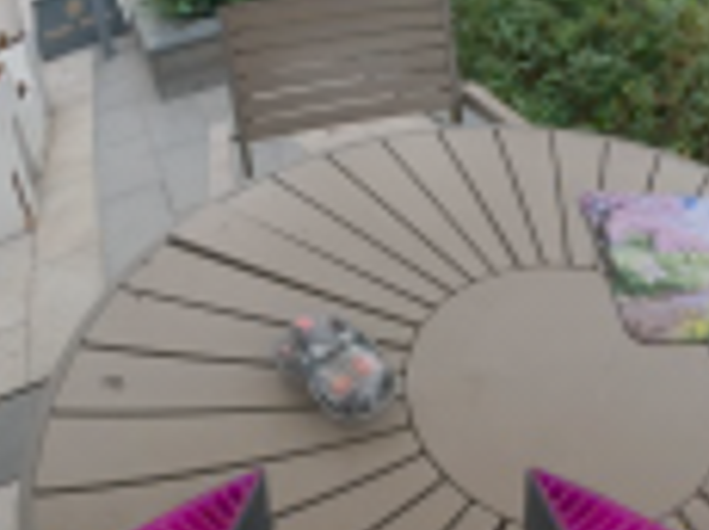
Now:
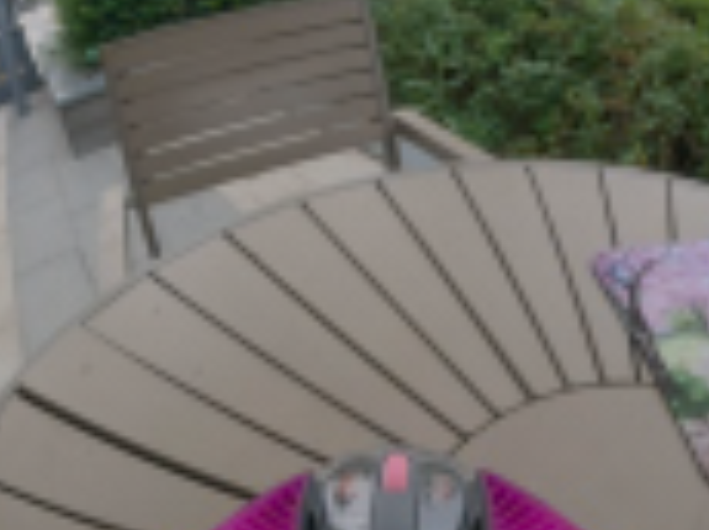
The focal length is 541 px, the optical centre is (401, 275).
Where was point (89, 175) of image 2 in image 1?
[175, 118]
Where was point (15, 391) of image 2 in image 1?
[165, 241]
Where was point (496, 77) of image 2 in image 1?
[564, 64]
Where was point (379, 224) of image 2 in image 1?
[435, 159]
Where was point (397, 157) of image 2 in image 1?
[461, 119]
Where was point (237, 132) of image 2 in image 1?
[329, 88]
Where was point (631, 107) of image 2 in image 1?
[681, 105]
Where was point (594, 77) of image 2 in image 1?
[652, 73]
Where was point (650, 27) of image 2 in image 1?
[705, 33]
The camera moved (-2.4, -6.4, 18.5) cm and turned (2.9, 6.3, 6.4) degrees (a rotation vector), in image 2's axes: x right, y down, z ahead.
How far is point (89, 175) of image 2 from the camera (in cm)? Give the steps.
Same point in image 1: (175, 118)
Lens distortion: too large to triangulate
Depth ≈ 243.0 cm
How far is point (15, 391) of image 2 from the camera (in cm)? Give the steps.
Same point in image 1: (165, 241)
Lens distortion: too large to triangulate
Depth ≈ 30.4 cm
